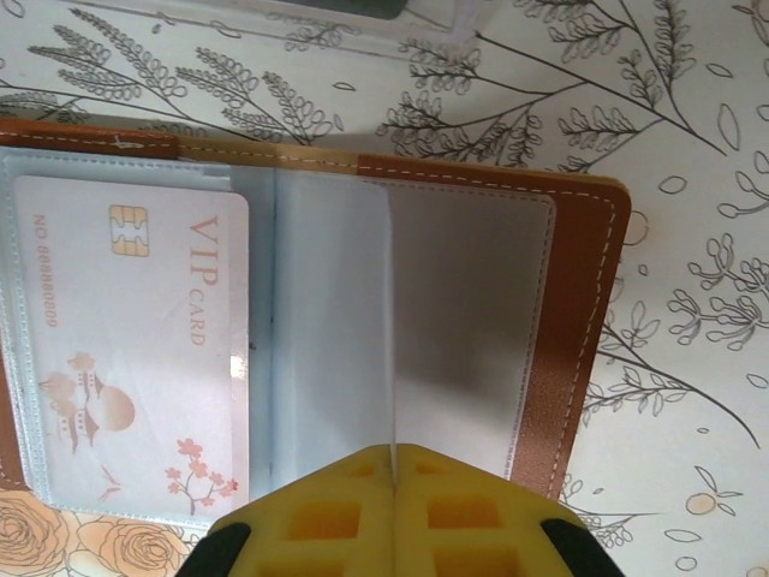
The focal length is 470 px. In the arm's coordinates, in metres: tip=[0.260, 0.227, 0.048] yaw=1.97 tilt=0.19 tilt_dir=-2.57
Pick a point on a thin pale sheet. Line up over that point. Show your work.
Thin pale sheet: pixel (391, 325)
Spot straight below the gripper: (395, 407)
Gap right in the picture ≈ -0.001 m
Gap up in the picture ≈ 0.021 m
Picture right, in the arm's axes = (cos(yaw), sin(yaw)) = (cos(1.97), sin(1.97)) = (-0.389, 0.921)
Picture up, in the arm's axes = (-sin(yaw), cos(yaw)) = (-0.921, -0.389)
Move = gap right · picture right + gap up · picture up = -0.001 · (-0.389, 0.921) + 0.021 · (-0.921, -0.389) = (-0.019, -0.009) m
Target = tip + move = (0.260, 0.227) + (-0.019, -0.009) = (0.241, 0.218) m
Length of the move = √((-0.019)² + (-0.009)²) = 0.021 m
Lined up before the move (within 0.02 m)? 0.021 ≥ 0.02, so no
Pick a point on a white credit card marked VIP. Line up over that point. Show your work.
White credit card marked VIP: pixel (132, 349)
Spot straight below the gripper: (395, 407)
Gap right in the picture ≈ -0.062 m
Gap up in the picture ≈ 0.017 m
Picture right, in the arm's axes = (cos(yaw), sin(yaw)) = (cos(1.97), sin(1.97)) = (-0.389, 0.921)
Picture up, in the arm's axes = (-sin(yaw), cos(yaw)) = (-0.921, -0.389)
Move = gap right · picture right + gap up · picture up = -0.062 · (-0.389, 0.921) + 0.017 · (-0.921, -0.389) = (0.008, -0.064) m
Target = tip + move = (0.260, 0.227) + (0.008, -0.064) = (0.268, 0.163) m
Length of the move = √(0.008² + (-0.064)²) = 0.064 m
Lined up before the move (within 0.02 m)? 0.064 ≥ 0.02, so no
